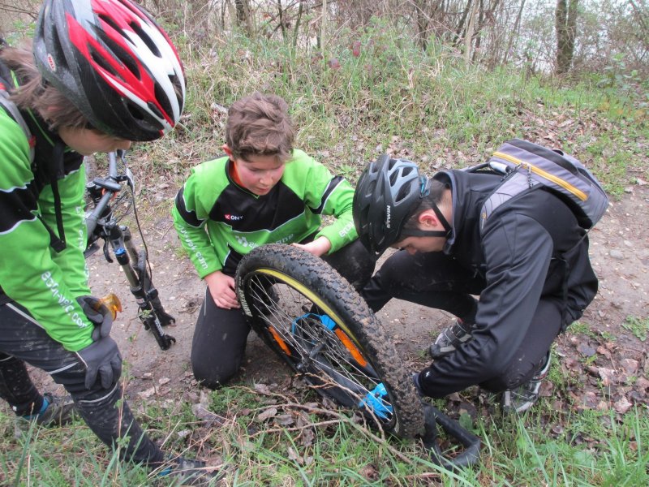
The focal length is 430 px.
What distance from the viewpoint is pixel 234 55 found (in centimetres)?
552

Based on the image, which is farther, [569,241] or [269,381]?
[269,381]

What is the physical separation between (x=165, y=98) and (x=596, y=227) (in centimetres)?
417

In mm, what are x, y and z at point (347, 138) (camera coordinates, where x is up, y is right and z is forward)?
(1256, 276, 5086)

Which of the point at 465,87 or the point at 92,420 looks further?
the point at 465,87

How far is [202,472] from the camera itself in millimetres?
1965

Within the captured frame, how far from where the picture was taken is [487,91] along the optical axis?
5.63 meters

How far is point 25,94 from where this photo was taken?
60.2 inches

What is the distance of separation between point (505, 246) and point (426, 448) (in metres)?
1.04

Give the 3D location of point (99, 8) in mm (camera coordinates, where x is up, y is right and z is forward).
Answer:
(874, -838, 1583)

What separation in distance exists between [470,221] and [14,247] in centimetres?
194

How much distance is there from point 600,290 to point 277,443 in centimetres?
284

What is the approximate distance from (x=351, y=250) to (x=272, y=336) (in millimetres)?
741

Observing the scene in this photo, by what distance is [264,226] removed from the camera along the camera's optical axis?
2.64 m

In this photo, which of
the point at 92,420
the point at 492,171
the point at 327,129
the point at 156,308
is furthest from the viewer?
the point at 327,129

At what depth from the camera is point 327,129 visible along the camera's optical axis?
16.5ft

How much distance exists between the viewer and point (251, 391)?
2.38m

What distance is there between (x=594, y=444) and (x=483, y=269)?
1.08m

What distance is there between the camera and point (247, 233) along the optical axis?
105 inches

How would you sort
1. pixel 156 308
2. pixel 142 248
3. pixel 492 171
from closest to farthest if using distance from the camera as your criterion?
1. pixel 492 171
2. pixel 156 308
3. pixel 142 248

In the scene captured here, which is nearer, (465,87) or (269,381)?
(269,381)

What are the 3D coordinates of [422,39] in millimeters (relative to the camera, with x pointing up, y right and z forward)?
(3075, 1473, 6410)

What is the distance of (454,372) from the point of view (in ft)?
6.50
